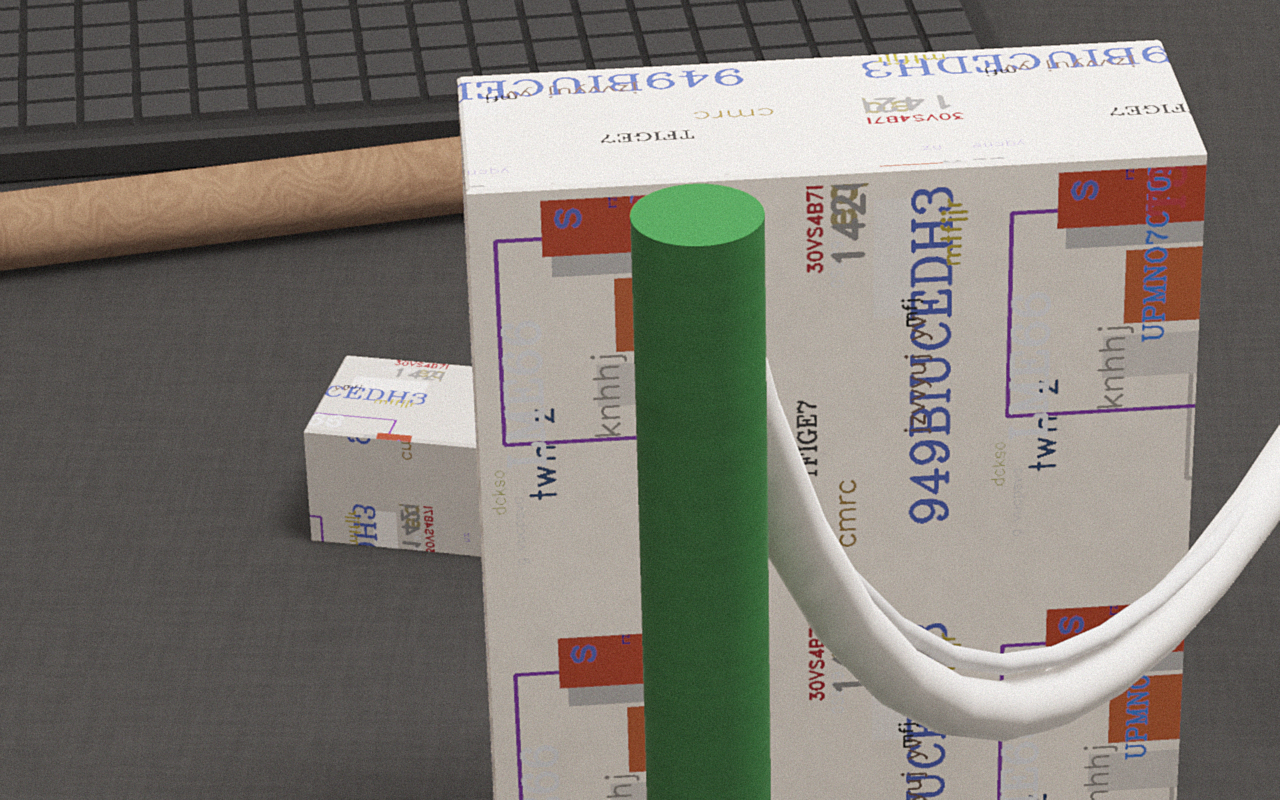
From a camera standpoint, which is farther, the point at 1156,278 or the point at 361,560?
the point at 361,560

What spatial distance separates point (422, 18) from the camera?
4.852 feet

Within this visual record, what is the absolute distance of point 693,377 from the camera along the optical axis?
1.912 feet

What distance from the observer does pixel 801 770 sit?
39.57 inches

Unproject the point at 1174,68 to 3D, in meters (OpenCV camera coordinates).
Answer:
(0.183, -0.114, 1.469)

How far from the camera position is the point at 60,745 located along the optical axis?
1.132m

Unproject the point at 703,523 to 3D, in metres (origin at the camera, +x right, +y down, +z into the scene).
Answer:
(0.009, 0.017, 0.594)

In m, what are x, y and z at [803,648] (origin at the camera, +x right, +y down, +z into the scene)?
(0.038, 0.057, 0.988)

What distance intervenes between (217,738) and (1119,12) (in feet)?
1.709

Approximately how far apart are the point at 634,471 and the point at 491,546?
0.037 m

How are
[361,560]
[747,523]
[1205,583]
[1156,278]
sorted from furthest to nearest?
[361,560] > [1156,278] > [1205,583] > [747,523]

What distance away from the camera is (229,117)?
1.422 metres

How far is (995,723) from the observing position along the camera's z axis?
2.334ft

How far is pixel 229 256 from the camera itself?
4.486ft

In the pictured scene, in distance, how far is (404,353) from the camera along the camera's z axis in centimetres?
131.0

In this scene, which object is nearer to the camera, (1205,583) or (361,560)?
(1205,583)

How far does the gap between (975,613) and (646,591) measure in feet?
1.274

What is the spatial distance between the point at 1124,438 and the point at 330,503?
0.313 metres

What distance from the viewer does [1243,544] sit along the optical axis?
0.806m

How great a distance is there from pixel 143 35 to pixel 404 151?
145 mm

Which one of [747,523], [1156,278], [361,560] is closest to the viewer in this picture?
[747,523]

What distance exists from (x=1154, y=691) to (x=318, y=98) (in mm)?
511
